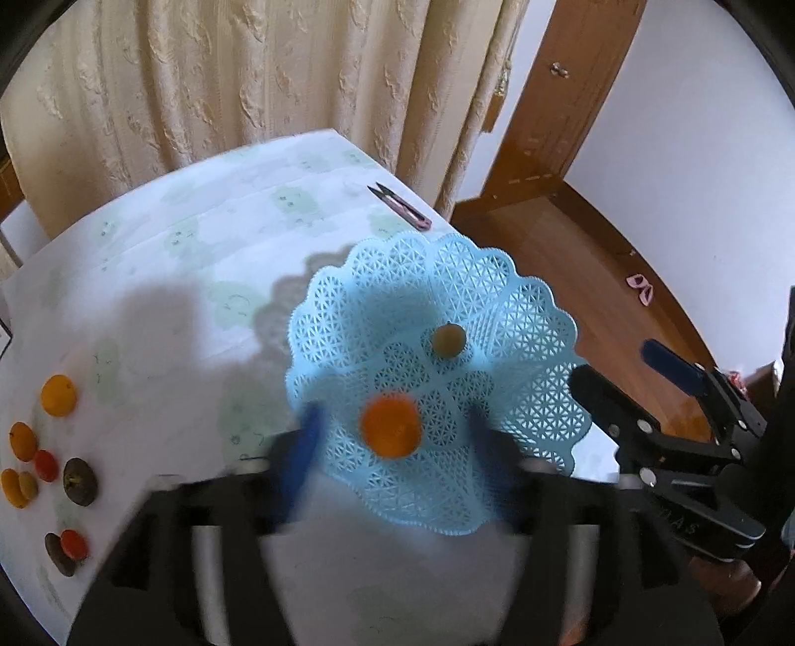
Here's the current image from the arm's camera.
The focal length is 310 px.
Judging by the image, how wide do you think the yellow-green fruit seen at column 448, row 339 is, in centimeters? 2.7 cm
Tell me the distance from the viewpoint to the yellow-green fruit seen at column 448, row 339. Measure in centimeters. 22.6 cm
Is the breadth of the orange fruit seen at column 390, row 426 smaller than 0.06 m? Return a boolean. true
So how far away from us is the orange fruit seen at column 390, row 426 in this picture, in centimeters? 16.6 cm
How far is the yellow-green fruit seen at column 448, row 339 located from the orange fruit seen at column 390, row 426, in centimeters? 8.7 cm
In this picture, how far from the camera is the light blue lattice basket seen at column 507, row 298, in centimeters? 24.6 cm
